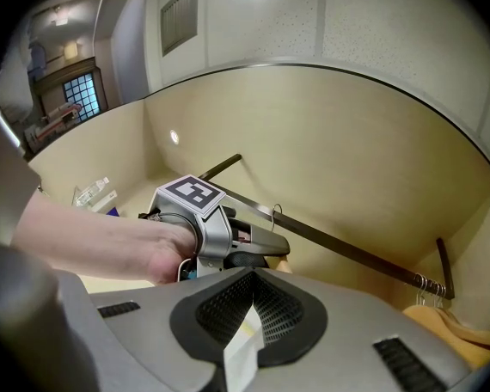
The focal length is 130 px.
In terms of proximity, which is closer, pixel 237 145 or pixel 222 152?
pixel 237 145

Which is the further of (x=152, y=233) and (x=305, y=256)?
(x=305, y=256)

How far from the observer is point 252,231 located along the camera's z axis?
165 millimetres

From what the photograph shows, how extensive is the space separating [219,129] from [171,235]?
0.46 meters

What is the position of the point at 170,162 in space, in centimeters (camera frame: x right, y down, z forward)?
(-58.4, -26.7, 94.5)

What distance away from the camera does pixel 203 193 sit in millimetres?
158

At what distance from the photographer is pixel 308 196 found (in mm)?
407

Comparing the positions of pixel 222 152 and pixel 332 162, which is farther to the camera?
pixel 222 152

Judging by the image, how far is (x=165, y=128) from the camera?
0.72 meters

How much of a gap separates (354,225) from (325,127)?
328 mm

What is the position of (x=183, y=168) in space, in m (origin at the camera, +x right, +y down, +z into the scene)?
(-0.437, -0.196, 0.867)

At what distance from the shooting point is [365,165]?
0.25 meters

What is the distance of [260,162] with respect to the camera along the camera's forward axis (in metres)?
0.45

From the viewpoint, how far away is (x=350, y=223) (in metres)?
0.35

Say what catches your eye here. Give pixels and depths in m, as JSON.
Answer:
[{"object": "rail", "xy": [348, 249], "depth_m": 0.193}]

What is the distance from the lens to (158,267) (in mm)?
106

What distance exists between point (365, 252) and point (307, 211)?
0.27 m

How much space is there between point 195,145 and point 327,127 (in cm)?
58.0
